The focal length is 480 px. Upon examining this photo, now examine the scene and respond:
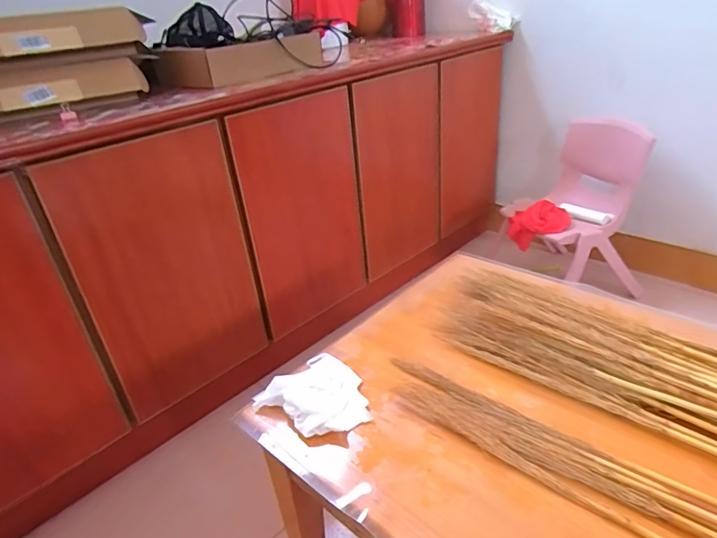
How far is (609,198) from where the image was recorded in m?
1.35

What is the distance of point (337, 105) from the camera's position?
115.4cm

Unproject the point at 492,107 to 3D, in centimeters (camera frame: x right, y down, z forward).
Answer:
(42.9, -51.6, 153.3)

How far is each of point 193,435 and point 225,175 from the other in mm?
673

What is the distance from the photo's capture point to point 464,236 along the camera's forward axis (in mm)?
1832

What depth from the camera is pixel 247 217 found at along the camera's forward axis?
1089 mm

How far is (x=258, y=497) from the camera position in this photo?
1242 millimetres

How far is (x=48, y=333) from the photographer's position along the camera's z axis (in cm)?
89.8

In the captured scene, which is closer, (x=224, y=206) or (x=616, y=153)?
(x=224, y=206)

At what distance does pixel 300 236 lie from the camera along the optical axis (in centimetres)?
128.7

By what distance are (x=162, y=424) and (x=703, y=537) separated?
106.6 centimetres

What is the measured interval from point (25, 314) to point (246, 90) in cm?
58.1

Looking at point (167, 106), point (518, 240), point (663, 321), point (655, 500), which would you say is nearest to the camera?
point (655, 500)

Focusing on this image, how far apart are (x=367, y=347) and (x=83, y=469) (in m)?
0.75

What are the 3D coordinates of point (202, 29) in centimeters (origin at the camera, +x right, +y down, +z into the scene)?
(-37.1, -57.0, 114.1)

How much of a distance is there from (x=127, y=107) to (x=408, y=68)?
69.9 cm

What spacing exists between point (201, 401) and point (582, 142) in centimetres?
124.6

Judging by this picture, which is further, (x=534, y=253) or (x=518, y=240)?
(x=534, y=253)

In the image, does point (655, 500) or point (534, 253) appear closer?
point (655, 500)

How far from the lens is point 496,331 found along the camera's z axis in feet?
2.40

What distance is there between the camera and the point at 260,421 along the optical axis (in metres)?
0.67

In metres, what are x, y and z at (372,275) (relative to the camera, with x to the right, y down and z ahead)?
(0.043, 0.020, 1.472)

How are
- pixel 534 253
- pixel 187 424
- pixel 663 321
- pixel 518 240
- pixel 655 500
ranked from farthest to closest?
pixel 534 253
pixel 518 240
pixel 187 424
pixel 663 321
pixel 655 500
